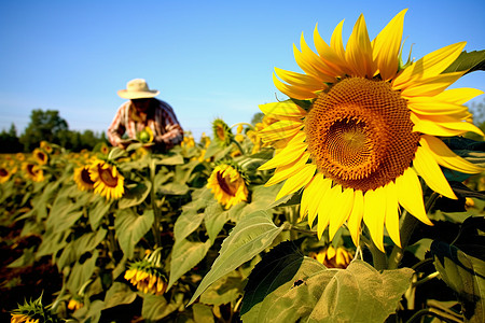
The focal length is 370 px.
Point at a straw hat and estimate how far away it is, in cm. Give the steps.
Position in the image: (137, 90)
Endpoints: (118, 92), (157, 90)
Size in the image = √((157 - 118)² + (92 - 90)²) = 39 px
Physical size ≈ 32.3 cm
Depth = focal length · physical size / size in the image = 370 · 32.3 / 39 = 306.4 cm
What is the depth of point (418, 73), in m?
0.729
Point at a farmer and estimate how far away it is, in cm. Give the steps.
Position in the image: (144, 117)
Endpoints: (118, 94), (181, 140)
Size in the image = √((181 - 118)² + (140 - 94)²) = 78 px
Physical size ≈ 63.4 cm
Depth = focal length · physical size / size in the image = 370 · 63.4 / 78 = 300.7 cm
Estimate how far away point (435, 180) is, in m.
0.736
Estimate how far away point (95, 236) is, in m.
1.996
